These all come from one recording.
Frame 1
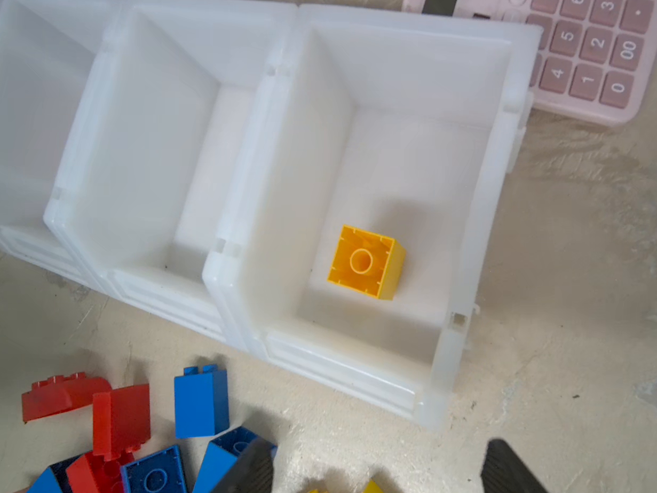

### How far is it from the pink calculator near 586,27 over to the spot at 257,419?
~31.0 centimeters

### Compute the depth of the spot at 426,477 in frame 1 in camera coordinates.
Depth: 20.7 centimeters.

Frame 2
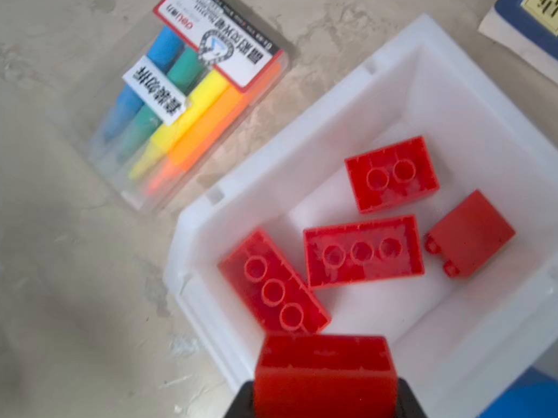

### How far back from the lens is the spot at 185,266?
Its depth is about 18.8 centimeters.

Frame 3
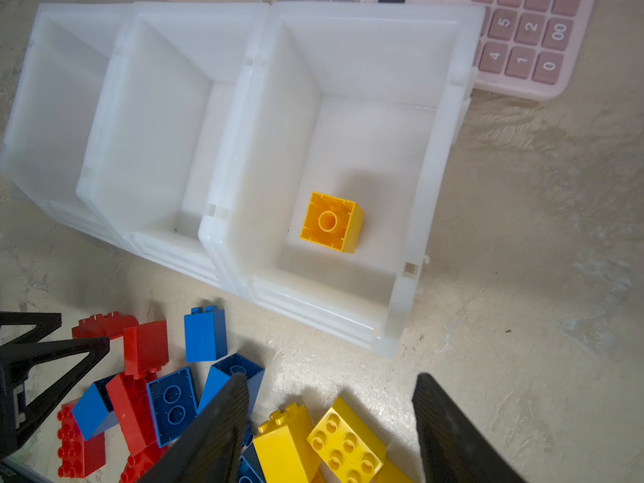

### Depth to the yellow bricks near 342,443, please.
Approximately 19.0 centimeters.

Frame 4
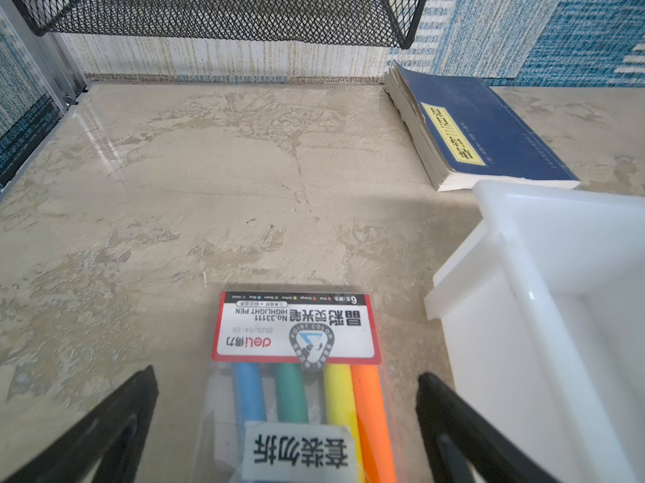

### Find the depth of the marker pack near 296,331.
Depth: 15.4 centimeters.

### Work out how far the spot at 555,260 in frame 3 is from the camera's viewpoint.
17.3 centimeters.

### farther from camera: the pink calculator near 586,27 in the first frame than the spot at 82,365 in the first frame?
Nope.

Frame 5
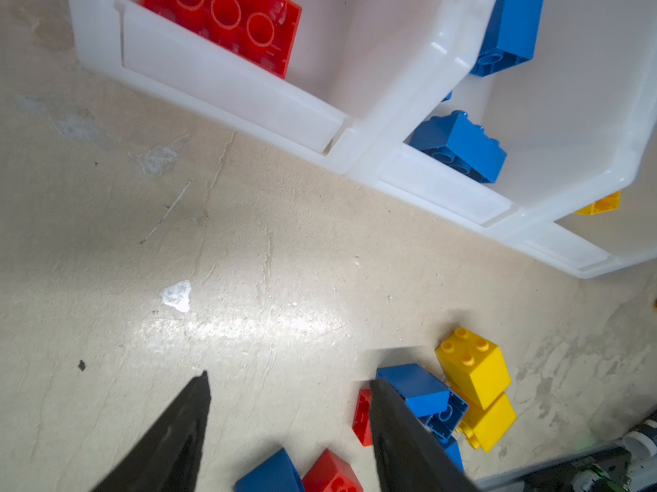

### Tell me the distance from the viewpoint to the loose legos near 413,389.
The camera is 20.5 centimeters from the loose legos near 413,389.

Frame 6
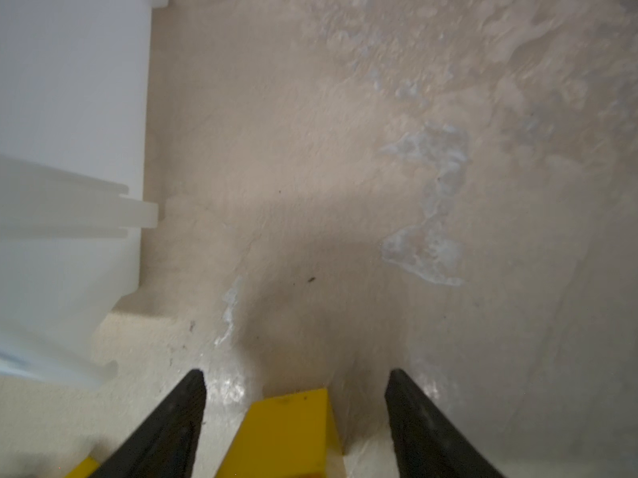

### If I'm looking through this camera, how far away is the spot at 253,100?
It's about 11.2 centimeters away.

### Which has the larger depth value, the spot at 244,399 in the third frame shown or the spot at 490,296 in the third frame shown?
The spot at 490,296 in the third frame shown sits farther back.

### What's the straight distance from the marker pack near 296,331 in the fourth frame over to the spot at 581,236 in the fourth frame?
My estimate is 16.3 centimeters.

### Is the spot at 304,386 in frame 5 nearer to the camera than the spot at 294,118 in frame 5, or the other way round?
The spot at 294,118 in frame 5 sits closer.

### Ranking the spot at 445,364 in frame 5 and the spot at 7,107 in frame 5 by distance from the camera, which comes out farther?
The spot at 445,364 in frame 5 is more distant.

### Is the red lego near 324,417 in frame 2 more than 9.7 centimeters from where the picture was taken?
Nope.

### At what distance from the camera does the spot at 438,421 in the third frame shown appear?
Around 7.5 centimeters.

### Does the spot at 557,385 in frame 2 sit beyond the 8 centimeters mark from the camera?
Yep.

